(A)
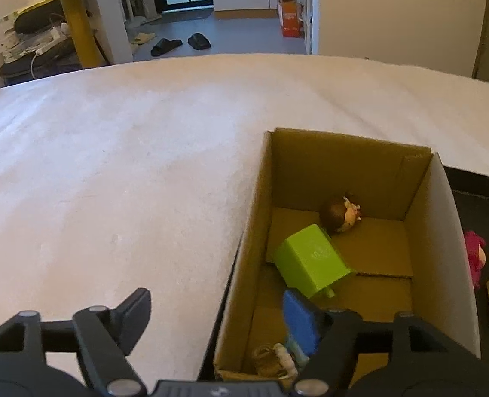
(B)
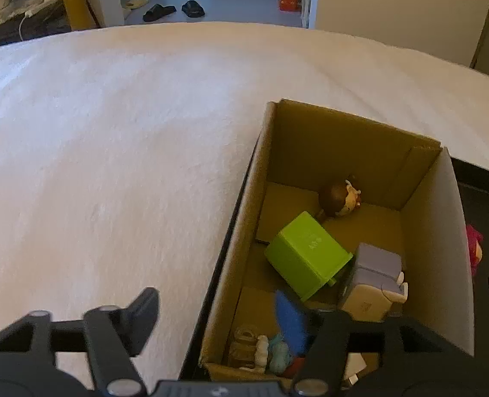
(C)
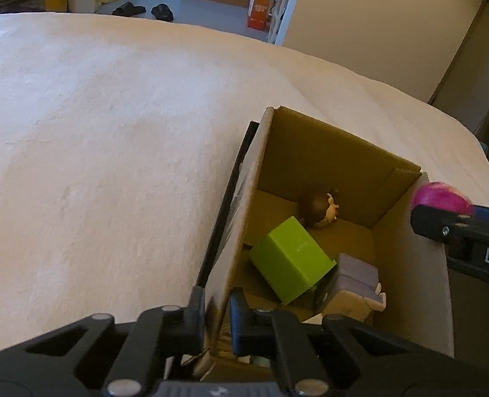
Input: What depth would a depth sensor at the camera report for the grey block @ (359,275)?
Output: The camera is 218mm from the grey block @ (359,275).
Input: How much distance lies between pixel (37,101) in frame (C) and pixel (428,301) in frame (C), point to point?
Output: I'd say 465mm.
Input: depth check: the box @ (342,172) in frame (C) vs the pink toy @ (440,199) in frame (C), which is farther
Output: I'd go with the box.
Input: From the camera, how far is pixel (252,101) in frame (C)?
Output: The camera is 438mm from pixel (252,101) in frame (C).
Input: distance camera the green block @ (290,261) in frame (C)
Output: Roughly 208mm from the viewpoint.
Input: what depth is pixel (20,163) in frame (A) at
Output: Maybe 439mm.
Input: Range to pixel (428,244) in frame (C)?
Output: Maybe 215mm.
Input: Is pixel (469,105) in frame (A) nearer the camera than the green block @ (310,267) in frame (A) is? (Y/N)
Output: N
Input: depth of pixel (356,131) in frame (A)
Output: It's roughly 430mm from the lens.
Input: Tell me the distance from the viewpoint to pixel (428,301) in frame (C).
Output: About 192mm from the camera.
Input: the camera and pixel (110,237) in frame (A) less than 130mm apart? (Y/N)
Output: N
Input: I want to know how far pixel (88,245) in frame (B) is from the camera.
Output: It's about 266mm away.
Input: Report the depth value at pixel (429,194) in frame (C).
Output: That's 177mm.
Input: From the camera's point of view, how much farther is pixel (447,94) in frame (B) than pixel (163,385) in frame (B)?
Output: 406mm farther.
